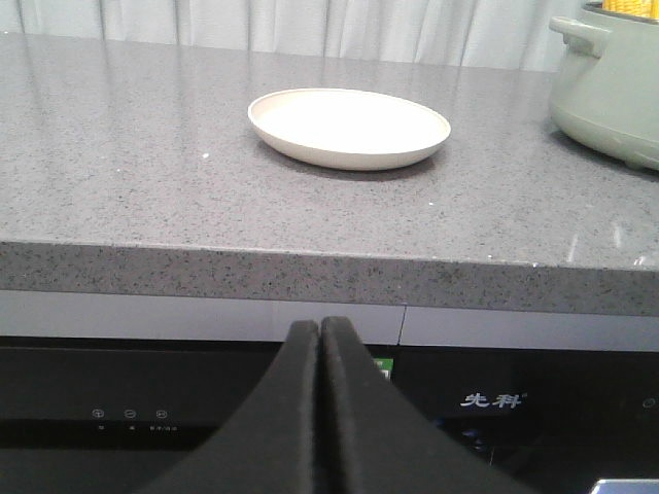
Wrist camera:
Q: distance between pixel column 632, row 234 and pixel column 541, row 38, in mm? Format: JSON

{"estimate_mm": 629}

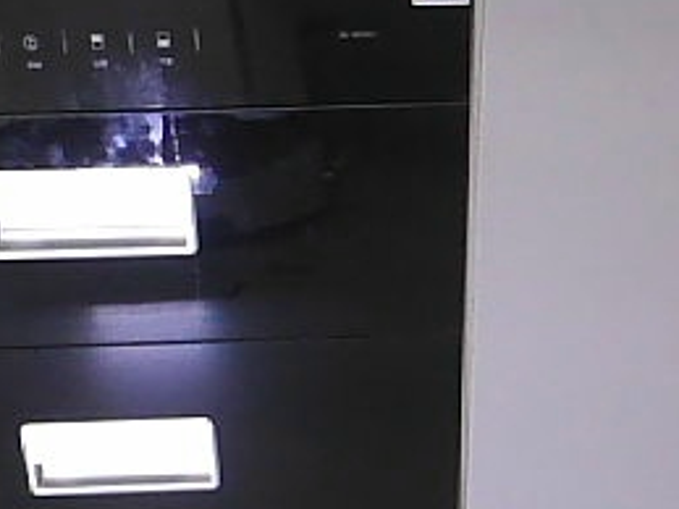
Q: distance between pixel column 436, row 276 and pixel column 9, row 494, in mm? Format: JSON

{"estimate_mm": 422}

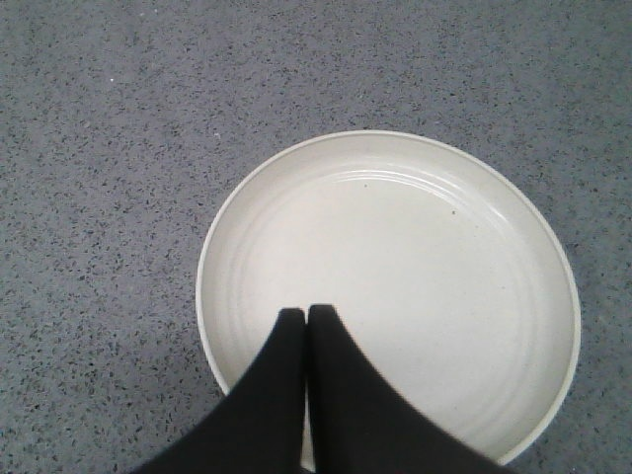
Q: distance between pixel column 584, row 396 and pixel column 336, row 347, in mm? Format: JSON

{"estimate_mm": 220}

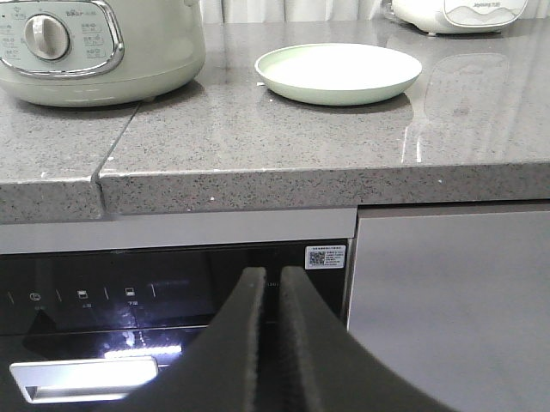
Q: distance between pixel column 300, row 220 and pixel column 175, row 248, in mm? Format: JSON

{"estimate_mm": 122}

